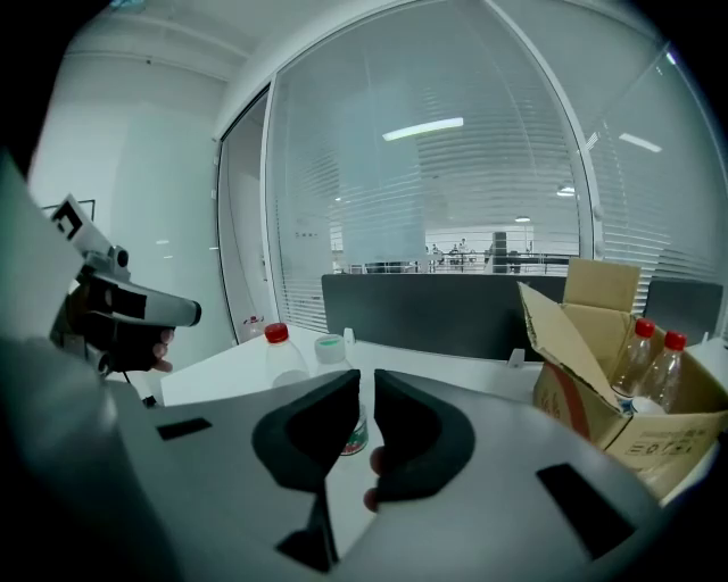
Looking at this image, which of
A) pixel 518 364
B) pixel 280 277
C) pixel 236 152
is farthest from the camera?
pixel 236 152

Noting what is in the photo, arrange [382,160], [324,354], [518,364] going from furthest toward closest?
[382,160] → [518,364] → [324,354]

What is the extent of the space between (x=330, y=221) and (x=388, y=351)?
0.53 m

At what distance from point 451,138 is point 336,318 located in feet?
2.36

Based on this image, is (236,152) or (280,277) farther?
(236,152)

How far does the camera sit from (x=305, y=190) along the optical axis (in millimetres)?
674

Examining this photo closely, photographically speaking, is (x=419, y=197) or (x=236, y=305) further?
(x=236, y=305)

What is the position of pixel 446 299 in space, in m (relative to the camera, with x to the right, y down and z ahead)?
(0.219, 0.039, 0.438)

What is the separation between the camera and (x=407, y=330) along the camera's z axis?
509 millimetres

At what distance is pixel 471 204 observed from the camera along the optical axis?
0.42m

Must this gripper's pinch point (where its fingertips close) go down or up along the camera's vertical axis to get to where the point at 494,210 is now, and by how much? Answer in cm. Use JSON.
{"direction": "up", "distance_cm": 26.1}

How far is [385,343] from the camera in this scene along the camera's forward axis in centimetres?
55.6

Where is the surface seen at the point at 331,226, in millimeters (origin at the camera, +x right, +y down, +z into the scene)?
(-135, -232, 653)

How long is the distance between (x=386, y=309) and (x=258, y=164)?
2501 mm

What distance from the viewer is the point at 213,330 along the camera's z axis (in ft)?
3.96

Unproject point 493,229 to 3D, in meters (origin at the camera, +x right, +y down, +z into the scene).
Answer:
(0.357, -0.158, 0.404)

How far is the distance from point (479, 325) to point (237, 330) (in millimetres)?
1901

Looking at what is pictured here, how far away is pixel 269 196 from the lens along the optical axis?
2.505 feet

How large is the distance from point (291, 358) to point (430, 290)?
14.89 inches

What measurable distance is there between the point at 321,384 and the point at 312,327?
0.72m

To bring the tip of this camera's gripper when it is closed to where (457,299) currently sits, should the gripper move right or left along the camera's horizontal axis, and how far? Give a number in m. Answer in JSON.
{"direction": "right", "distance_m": 0.252}

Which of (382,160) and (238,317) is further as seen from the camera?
(238,317)

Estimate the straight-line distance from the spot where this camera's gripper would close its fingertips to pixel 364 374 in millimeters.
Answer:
375

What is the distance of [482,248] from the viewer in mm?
429

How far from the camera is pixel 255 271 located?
1.81 m

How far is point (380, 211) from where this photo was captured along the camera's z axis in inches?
21.89

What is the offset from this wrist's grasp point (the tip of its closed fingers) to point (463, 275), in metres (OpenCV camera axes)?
(0.259, -0.077, 0.300)
